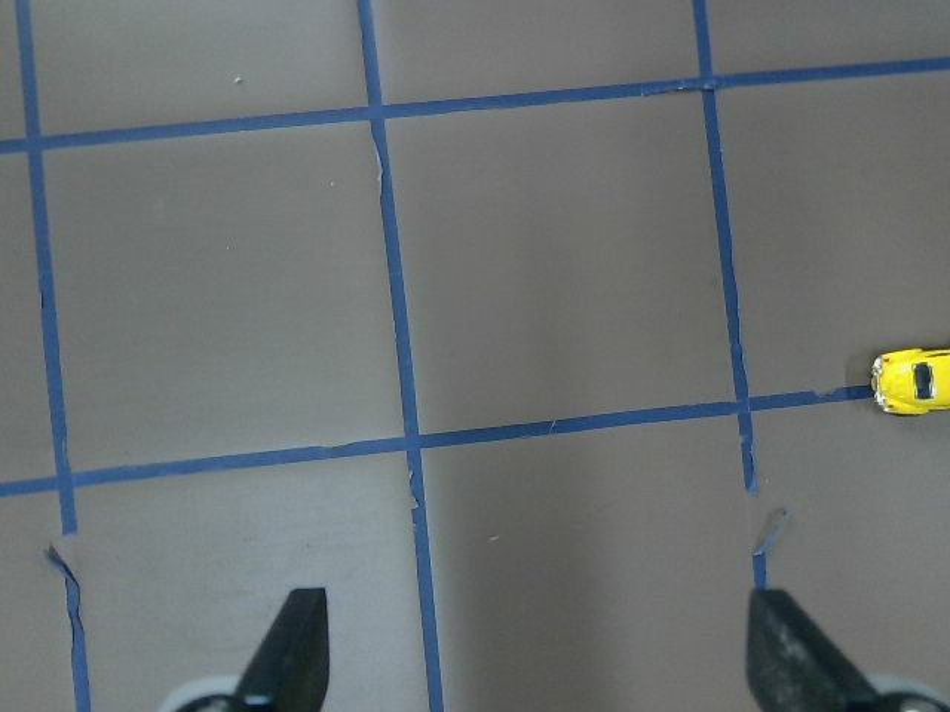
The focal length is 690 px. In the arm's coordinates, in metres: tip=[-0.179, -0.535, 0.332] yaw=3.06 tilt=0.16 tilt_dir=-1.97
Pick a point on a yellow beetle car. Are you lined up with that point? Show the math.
Yellow beetle car: pixel (912, 377)
Where the gripper would land: (474, 458)
Error right in the image ≈ 0.306 m
Error up in the image ≈ 0.056 m
Image right, in the arm's axes = (cos(yaw), sin(yaw)) = (cos(3.06), sin(3.06)) = (-0.997, 0.082)
Image up, in the arm's axes = (-sin(yaw), cos(yaw)) = (-0.082, -0.997)
Move = error right * image right + error up * image up = 0.306 * (-0.997, 0.082) + 0.056 * (-0.082, -0.997) = (-0.310, -0.031) m
Goal = tip + move = (-0.179, -0.535) + (-0.310, -0.031) = (-0.489, -0.566) m
Distance to move = sqrt((-0.310)^2 + (-0.031)^2) = 0.312 m
Lined up (within 0.02 m)? 0.312 >= 0.02, so no
